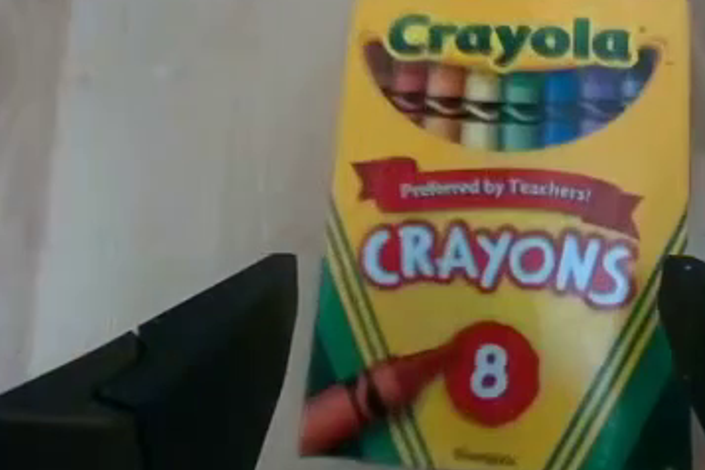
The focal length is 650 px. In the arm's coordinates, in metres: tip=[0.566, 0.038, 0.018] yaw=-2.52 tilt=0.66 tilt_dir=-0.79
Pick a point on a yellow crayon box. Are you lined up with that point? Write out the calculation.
Yellow crayon box: pixel (508, 208)
Spot straight below the gripper: (484, 287)
Error right in the image ≈ 0.005 m
Error up in the image ≈ 0.015 m
Image right, in the arm's axes = (cos(yaw), sin(yaw)) = (cos(-2.52), sin(-2.52)) = (-0.813, -0.582)
Image up, in the arm's axes = (-sin(yaw), cos(yaw)) = (0.582, -0.813)
Move = error right × image right + error up × image up = 0.005 × (-0.813, -0.582) + 0.015 × (0.582, -0.813) = (0.005, -0.015) m
Target = tip + move = (0.566, 0.038) + (0.005, -0.015) = (0.571, 0.023) m
Length of the move = √(0.005² + (-0.015)²) = 0.016 m
Lined up (within 0.02 m)? 0.016 < 0.02, so yes
